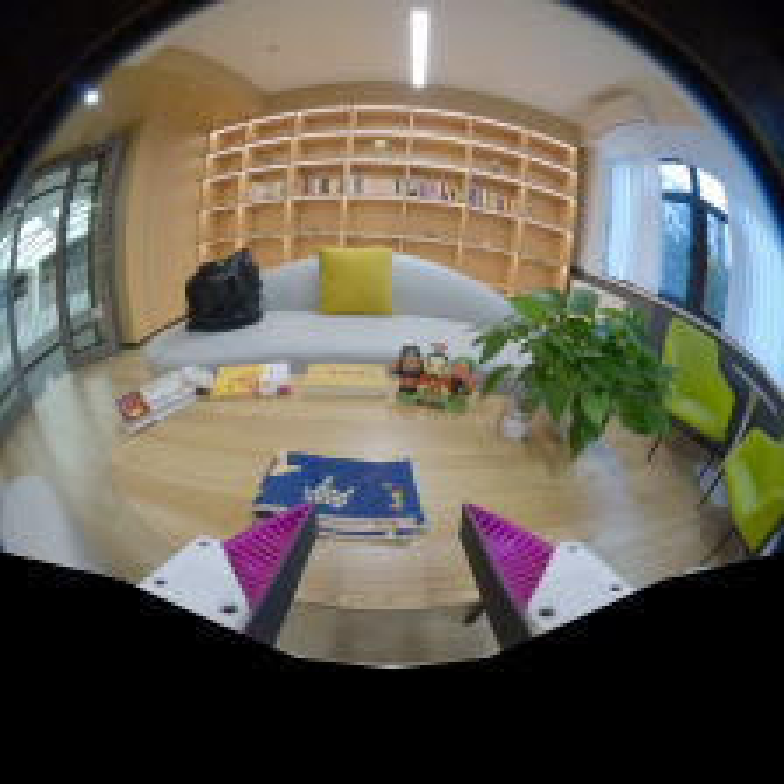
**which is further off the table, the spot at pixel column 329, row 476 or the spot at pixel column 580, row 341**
spot at pixel column 580, row 341

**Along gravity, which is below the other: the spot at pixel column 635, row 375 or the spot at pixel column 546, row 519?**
spot at pixel column 546, row 519

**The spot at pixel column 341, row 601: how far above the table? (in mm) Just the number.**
0

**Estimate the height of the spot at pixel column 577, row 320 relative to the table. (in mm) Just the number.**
283

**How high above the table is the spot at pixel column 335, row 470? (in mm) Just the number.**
16

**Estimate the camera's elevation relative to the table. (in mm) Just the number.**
379

